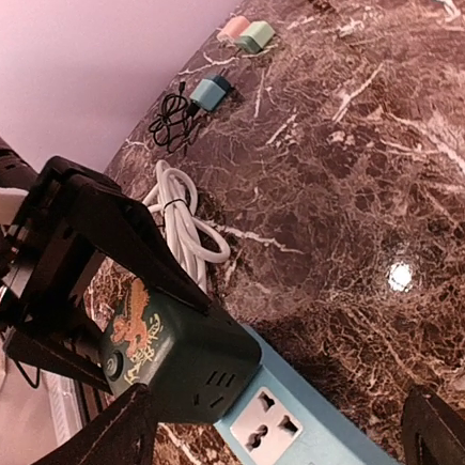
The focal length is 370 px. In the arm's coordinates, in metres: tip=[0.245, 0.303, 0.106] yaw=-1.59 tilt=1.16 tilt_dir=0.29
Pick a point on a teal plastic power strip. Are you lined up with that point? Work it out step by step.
Teal plastic power strip: at (328, 447)
Going straight down, the gripper lands at: (395, 417)
Offset right in the image ≈ -0.022 m
Offset up in the image ≈ -0.011 m
Image right, in the arm's axes = (cos(yaw), sin(yaw)) = (cos(-1.59), sin(-1.59)) = (-0.019, -1.000)
Image up, in the arm's axes = (-sin(yaw), cos(yaw)) = (1.000, -0.019)
Move = offset right * image right + offset up * image up = -0.022 * (-0.019, -1.000) + (-0.011) * (1.000, -0.019) = (-0.011, 0.022) m
Target = tip + move = (0.245, 0.303) + (-0.011, 0.022) = (0.234, 0.325) m
Distance to move = sqrt((-0.011)^2 + 0.022^2) = 0.025 m
Lined up (within 0.02 m)? 0.025 >= 0.02, so no
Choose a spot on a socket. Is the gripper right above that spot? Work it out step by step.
Socket: at (264, 428)
Going straight down, the gripper lands at: (395, 417)
Offset right in the image ≈ -0.058 m
Offset up in the image ≈ -0.001 m
Image right, in the arm's axes = (cos(yaw), sin(yaw)) = (cos(-1.59), sin(-1.59)) = (-0.019, -1.000)
Image up, in the arm's axes = (-sin(yaw), cos(yaw)) = (1.000, -0.019)
Move = offset right * image right + offset up * image up = -0.058 * (-0.019, -1.000) + (-0.001) * (1.000, -0.019) = (0.000, 0.058) m
Target = tip + move = (0.245, 0.303) + (0.000, 0.058) = (0.245, 0.361) m
Distance to move = sqrt(0.000^2 + 0.058^2) = 0.058 m
Lined up (within 0.02 m)? 0.058 >= 0.02, so no
